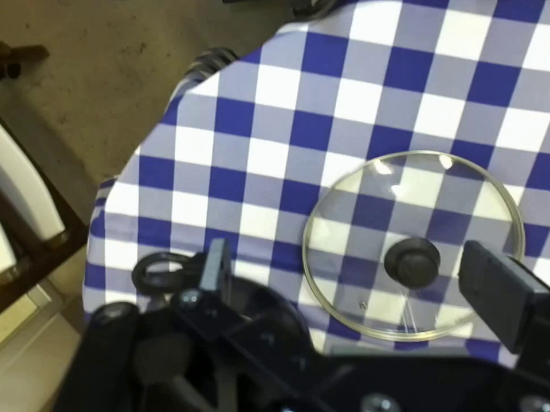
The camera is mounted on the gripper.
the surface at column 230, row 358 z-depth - 9.3 centimetres
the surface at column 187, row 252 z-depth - 55.2 centimetres
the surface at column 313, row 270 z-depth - 53.9 centimetres
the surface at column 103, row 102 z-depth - 133.5 centimetres
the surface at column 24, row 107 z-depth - 136.5 centimetres
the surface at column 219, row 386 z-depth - 10.1 centimetres
